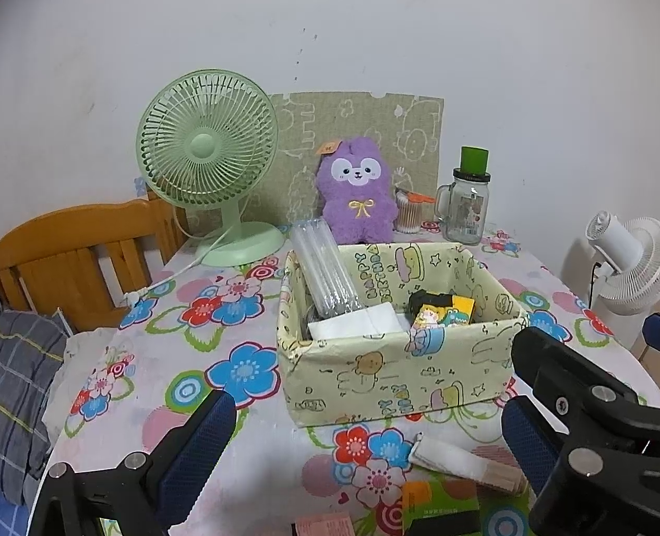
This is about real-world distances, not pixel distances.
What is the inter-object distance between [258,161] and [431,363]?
37.6 centimetres

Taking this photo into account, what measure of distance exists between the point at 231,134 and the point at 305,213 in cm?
30.2

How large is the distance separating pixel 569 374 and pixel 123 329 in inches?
19.05

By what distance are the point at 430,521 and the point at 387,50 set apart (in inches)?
28.20

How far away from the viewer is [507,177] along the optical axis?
653mm

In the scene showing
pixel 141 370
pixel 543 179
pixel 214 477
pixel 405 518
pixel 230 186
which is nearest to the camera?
pixel 405 518

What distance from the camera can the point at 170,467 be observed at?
0.065 metres

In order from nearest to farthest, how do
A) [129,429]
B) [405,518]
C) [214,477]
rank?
[405,518] < [214,477] < [129,429]

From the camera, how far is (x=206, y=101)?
0.383m

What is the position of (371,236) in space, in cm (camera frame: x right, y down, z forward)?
(7.3, -5.6, 56.5)

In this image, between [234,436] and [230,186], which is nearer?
[234,436]

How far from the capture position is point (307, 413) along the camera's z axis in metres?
0.234

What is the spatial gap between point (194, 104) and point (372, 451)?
467 millimetres

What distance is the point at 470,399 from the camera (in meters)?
0.248

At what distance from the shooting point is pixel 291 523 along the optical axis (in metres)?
0.173

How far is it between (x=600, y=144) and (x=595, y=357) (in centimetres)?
68.5

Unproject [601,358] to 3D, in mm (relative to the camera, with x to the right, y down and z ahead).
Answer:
(335, 105, 281)

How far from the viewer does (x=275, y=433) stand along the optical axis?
0.809 ft

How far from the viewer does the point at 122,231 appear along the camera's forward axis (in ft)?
2.097

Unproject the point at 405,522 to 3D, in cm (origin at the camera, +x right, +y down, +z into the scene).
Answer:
(4.3, 15.9, 15.1)

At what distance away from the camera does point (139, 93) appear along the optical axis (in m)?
0.536

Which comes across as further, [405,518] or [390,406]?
[390,406]

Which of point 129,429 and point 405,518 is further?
point 129,429
